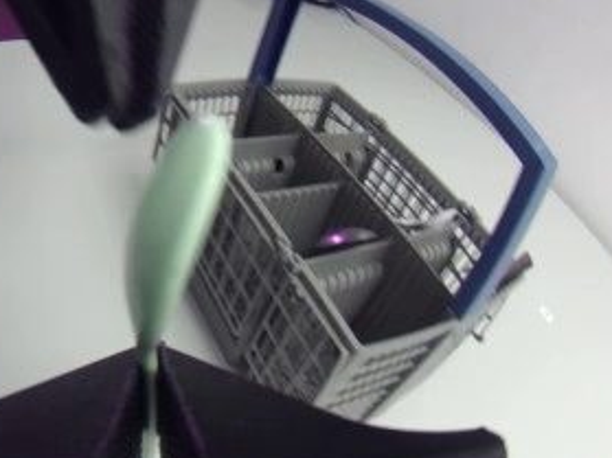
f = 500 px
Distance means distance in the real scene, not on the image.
Please determine how far apart the spot at <75, 165> and the spot at <115, 29> are. -> 15.0 in
Please determine how far apart the spot at <380, 31> and the spot at <12, 174> are. -> 31.8 in
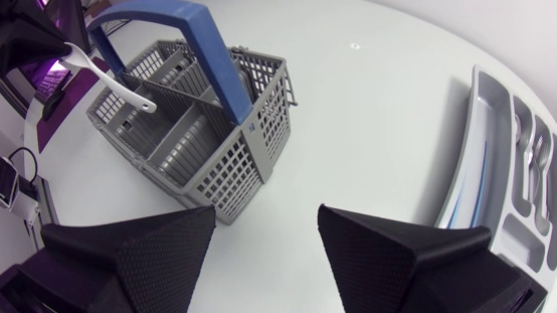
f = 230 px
Please determine how far apart the spot at <376, 271> and the spot at <122, 64> are. -> 13.3 in
Please determine how far apart the spot at <415, 89> and the spot at <359, 172> are. -> 7.5 in
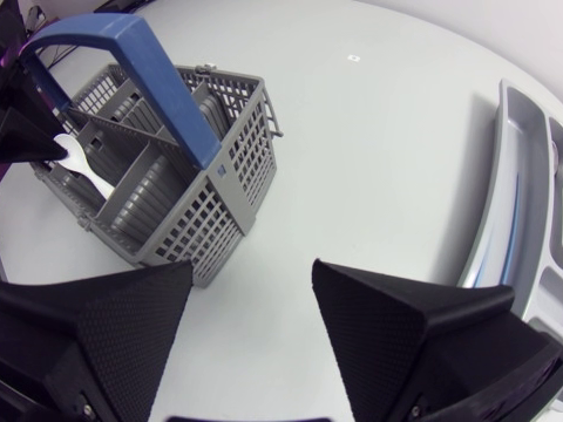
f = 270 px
Please determine how far apart the spot at <291, 392> and the spot at <204, 259> are. -> 5.3 in
Please determine how far apart the spot at <407, 310> and the spot at <321, 405> are. -> 7.5 in
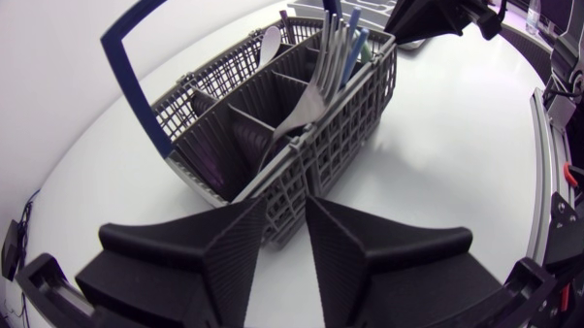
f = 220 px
Please determine how far apart the spot at <340, 226> and the spot at <307, 32> are. -> 10.2 in
Please determine how far apart the spot at <272, 82> and the spot at <447, 97> are. -> 11.2 in
